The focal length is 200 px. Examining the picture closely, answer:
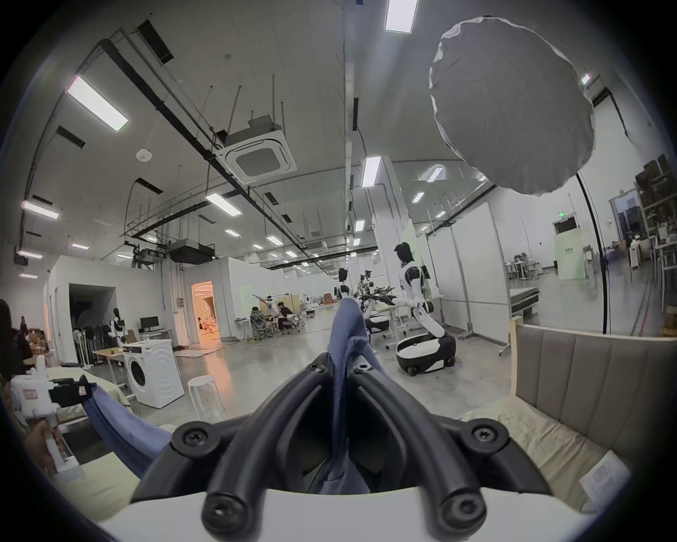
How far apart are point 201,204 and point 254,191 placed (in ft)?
9.734

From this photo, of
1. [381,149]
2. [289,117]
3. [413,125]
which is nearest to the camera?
[289,117]

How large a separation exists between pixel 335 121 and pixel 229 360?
651.1cm

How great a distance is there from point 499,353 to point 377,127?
19.245 ft

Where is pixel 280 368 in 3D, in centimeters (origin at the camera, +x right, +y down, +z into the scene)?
(-104.0, 177.4, 327.4)

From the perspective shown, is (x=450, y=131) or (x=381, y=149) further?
(x=381, y=149)

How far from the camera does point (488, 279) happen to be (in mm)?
2126

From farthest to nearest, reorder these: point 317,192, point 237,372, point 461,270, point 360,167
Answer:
point 317,192
point 360,167
point 237,372
point 461,270

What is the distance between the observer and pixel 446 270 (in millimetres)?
3313

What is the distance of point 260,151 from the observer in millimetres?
2458

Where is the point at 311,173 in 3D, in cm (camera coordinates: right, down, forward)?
(-92.1, -343.1, 646.7)

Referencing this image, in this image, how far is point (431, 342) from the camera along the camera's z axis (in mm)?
2080

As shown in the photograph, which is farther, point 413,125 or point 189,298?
point 189,298

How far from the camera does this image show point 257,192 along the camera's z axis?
689.5cm

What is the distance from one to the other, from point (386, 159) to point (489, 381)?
6895 millimetres

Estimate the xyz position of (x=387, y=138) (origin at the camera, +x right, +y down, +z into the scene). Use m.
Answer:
(1.520, -4.067, 5.183)

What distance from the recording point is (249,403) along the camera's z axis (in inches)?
76.76

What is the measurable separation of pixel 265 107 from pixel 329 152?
8.455 ft

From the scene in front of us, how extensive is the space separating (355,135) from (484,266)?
4.924 metres

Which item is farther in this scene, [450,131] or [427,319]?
[427,319]

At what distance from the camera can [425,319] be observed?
2177 mm

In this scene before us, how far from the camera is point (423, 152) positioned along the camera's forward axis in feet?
19.702

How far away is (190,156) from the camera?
12.786 feet
